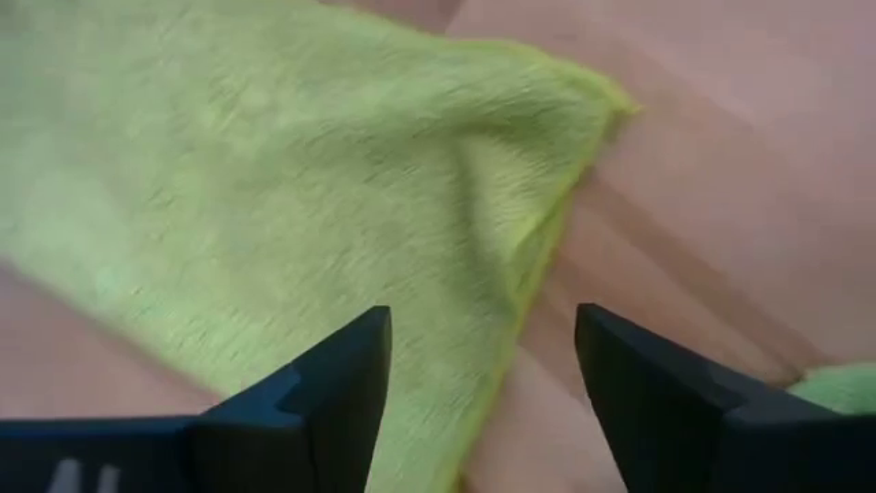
Is the separation between the green towel seen at (288, 163) and the tool tip below 20 cm? Answer in JSON.
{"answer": true}
Is the separation between the green cloth seen at (838, 388) and the tool tip below 20 cm? Answer in JSON.
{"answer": true}
